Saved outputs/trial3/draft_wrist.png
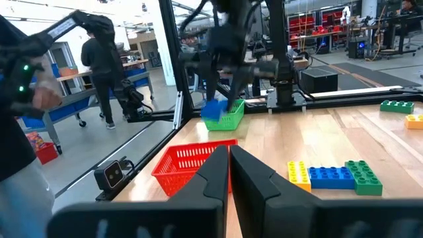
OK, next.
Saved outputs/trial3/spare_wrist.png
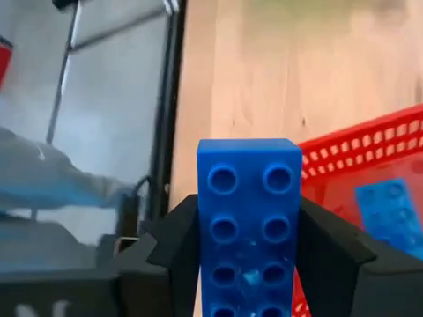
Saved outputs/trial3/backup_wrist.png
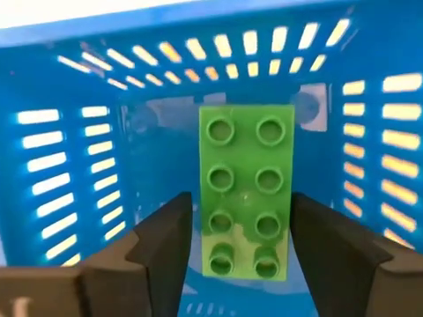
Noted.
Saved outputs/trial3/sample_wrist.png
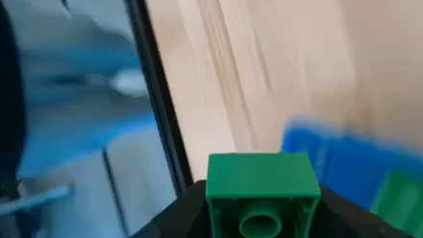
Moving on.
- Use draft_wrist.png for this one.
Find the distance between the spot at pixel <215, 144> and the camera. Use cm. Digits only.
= 45.1
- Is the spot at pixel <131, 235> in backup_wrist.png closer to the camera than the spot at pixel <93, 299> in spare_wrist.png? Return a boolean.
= false
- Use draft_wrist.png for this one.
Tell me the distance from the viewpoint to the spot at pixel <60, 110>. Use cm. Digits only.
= 313.5
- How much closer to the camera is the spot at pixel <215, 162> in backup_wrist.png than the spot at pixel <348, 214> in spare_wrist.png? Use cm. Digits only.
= 11.3
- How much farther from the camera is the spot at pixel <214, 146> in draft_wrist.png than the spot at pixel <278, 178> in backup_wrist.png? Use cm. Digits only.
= 35.4
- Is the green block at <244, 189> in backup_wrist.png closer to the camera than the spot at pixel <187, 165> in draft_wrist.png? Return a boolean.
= true
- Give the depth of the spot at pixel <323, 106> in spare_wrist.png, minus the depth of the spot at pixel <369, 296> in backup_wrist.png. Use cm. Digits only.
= 19.0
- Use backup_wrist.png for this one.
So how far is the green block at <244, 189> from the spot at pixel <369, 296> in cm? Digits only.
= 5.1
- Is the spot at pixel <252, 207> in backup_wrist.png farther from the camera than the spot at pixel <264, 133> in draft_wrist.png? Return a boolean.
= false
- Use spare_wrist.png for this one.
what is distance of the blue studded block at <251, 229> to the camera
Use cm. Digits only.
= 8.7
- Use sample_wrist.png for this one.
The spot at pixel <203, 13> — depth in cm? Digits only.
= 28.5
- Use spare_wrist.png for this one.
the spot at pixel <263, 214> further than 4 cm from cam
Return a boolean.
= true
